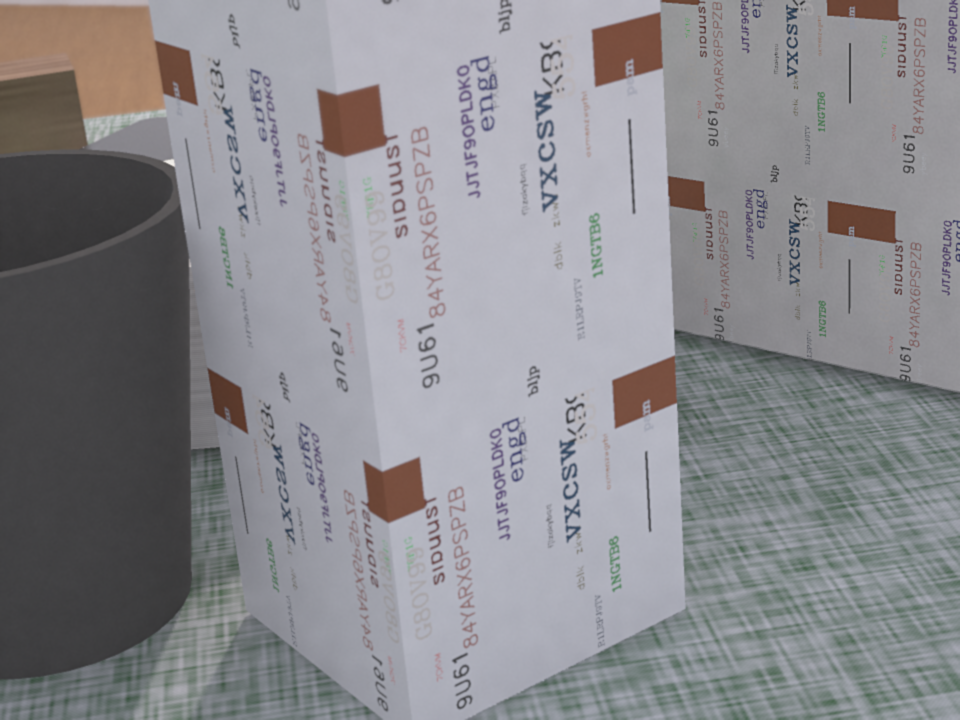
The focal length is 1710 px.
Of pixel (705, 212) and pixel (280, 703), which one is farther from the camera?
Pixel (705, 212) is farther.

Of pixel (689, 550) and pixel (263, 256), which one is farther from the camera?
Pixel (689, 550) is farther.

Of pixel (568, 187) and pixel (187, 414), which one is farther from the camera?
Pixel (187, 414) is farther.

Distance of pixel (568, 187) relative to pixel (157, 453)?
It's about 10.2 centimetres.

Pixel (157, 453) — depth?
Depth: 33.6 centimetres.

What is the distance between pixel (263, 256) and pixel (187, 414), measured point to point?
It comes to 6.2 centimetres.

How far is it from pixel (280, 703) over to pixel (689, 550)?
Straight line: 9.5 centimetres.

